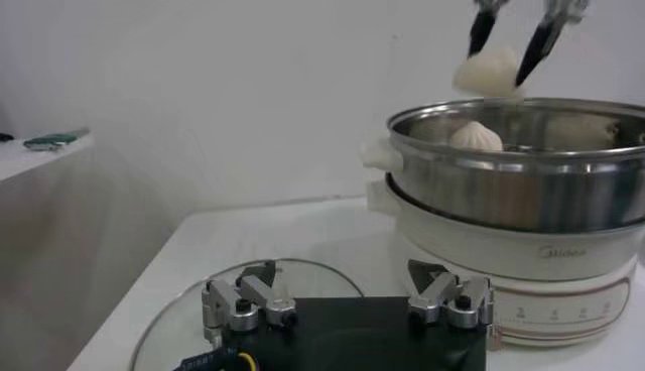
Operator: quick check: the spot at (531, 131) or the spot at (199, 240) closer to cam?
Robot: spot at (531, 131)
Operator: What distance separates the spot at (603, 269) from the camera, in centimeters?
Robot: 30.7
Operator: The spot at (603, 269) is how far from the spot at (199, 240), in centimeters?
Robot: 60.2
